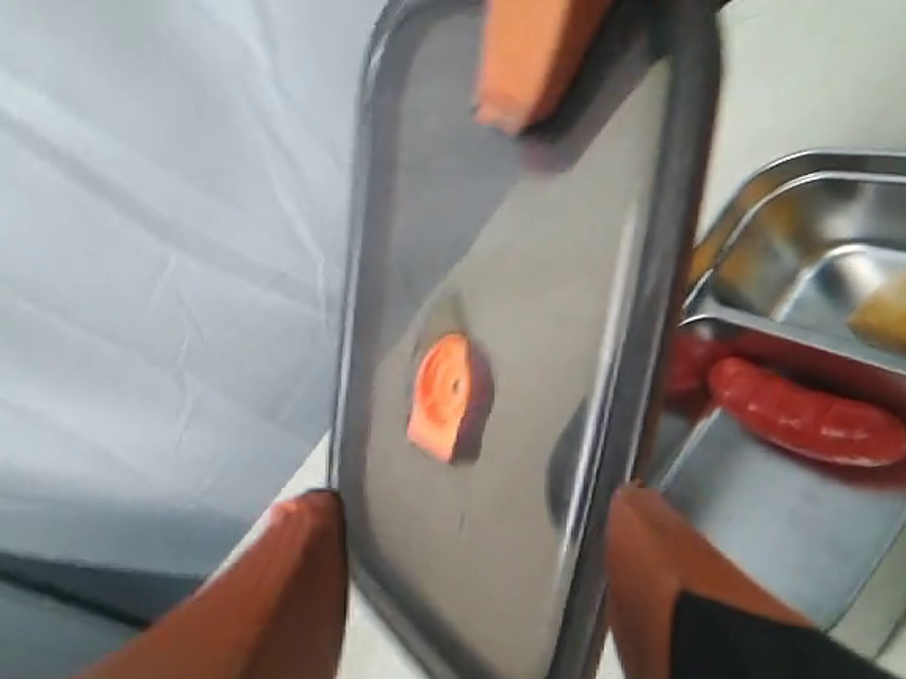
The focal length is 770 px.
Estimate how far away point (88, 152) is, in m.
0.553
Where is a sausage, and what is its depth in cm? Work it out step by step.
Position in the image: (819, 426)
Endpoints: (795, 453), (817, 391)
Apparent size = sqrt((817 - 795)**2 + (453 - 391)**2) = 66 px
Physical size ~ 2.8 cm
Distance = focal length * physical size / apparent size = 770 * 2.8 / 66 = 32.7 cm
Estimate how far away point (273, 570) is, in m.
0.090
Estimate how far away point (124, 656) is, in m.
0.073
